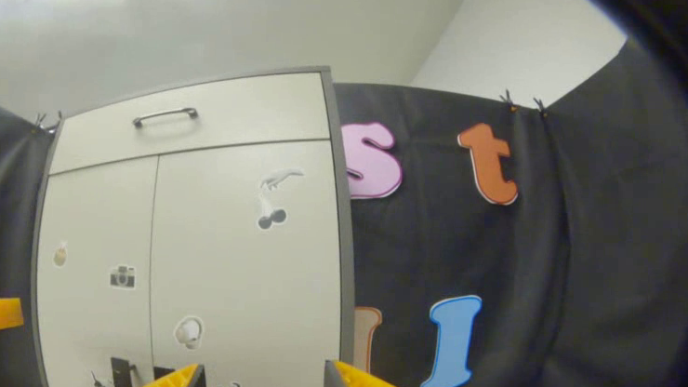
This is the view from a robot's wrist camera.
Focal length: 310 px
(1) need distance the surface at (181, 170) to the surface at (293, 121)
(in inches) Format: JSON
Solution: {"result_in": 7.1}
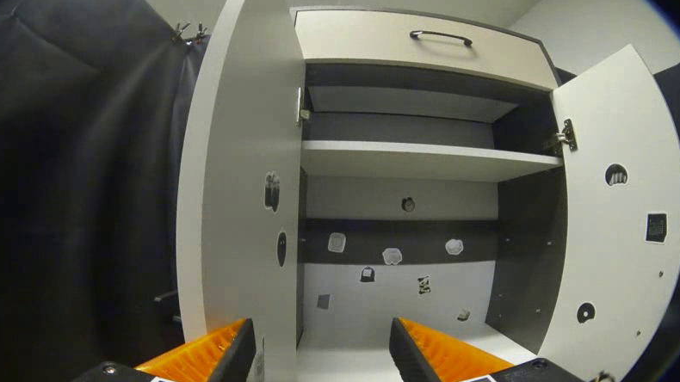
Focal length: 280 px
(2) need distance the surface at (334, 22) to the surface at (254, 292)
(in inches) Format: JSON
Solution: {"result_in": 13.0}
